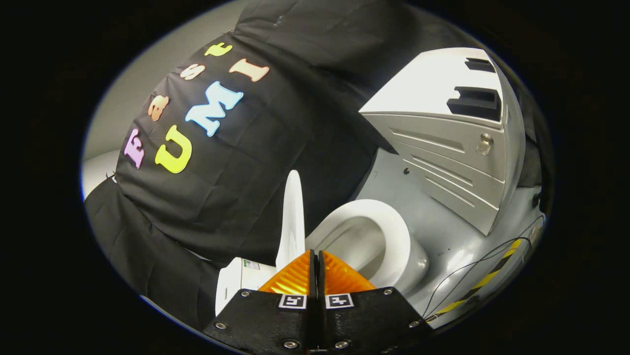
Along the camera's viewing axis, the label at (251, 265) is 44.8 centimetres out.
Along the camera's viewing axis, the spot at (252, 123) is 84.0 centimetres out.
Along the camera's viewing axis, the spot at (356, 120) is 102.3 centimetres out.
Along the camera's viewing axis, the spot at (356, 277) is 9.4 centimetres out.
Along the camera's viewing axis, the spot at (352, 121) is 103.1 centimetres out.
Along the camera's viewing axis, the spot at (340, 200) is 114.2 centimetres out.
